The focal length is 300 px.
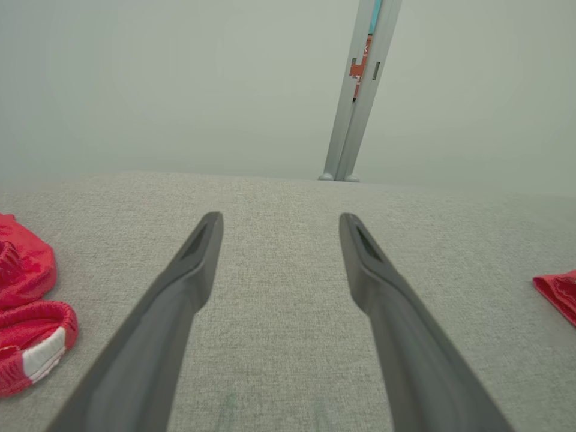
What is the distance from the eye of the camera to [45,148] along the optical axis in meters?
0.607

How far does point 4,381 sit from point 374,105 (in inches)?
27.17

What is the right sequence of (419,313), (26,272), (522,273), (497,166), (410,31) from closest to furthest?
(419,313)
(26,272)
(522,273)
(410,31)
(497,166)

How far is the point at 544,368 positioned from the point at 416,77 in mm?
584

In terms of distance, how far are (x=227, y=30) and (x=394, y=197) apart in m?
0.433

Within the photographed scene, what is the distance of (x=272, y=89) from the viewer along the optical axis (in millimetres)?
599

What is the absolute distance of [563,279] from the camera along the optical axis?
0.247m

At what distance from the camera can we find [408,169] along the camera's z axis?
2.451 feet

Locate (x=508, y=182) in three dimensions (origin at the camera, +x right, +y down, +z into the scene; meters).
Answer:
(0.590, -0.091, 0.804)

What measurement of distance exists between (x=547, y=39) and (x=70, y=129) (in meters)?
1.026

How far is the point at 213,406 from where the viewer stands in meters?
0.156

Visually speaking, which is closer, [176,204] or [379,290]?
[379,290]

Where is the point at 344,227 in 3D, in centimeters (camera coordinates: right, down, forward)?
(1.9, 0.4, 10.1)

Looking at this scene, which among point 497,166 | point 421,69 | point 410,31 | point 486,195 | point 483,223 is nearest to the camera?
point 483,223

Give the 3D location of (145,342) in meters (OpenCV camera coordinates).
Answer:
(-0.030, 0.027, 0.060)

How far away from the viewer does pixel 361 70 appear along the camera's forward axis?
0.602m

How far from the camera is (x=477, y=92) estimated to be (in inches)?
25.68

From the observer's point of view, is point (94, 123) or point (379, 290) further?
point (94, 123)

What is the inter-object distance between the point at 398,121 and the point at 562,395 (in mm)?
589

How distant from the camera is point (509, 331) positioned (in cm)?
22.3

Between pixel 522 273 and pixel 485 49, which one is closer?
pixel 522 273

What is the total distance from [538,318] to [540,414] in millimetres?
85

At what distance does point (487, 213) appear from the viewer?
382 mm
